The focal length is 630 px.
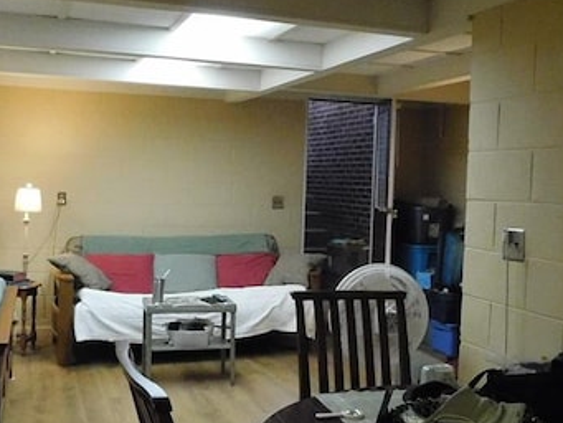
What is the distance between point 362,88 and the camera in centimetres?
542

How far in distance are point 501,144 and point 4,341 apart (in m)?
2.50

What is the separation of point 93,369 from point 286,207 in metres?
2.37

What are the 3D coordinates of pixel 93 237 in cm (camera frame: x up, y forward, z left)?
(-22, 530, 160)

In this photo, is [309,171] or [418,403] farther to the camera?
[309,171]

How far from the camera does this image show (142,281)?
17.0ft

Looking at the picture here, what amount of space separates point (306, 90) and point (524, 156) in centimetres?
325

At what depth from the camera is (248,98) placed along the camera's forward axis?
218 inches

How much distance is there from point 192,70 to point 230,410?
2.41 m

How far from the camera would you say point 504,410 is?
1.59 meters

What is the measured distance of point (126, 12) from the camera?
3.16 m

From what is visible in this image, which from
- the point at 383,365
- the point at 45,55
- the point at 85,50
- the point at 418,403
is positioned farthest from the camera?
the point at 45,55

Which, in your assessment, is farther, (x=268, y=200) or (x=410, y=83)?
(x=268, y=200)

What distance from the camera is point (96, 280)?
4.82 m

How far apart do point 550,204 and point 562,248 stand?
0.16m

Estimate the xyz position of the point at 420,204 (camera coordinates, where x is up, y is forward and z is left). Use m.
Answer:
(0.07, 5.90, -1.28)

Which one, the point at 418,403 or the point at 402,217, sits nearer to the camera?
the point at 418,403

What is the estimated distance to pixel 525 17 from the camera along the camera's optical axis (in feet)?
7.68

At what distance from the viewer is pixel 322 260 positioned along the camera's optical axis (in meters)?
5.42

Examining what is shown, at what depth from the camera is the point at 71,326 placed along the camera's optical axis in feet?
15.0

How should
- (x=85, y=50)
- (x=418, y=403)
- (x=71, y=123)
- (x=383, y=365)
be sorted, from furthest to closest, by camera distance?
(x=71, y=123) → (x=85, y=50) → (x=383, y=365) → (x=418, y=403)

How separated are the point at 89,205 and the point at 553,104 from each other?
418 centimetres

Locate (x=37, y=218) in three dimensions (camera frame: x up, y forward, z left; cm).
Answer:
(-6, 531, 208)
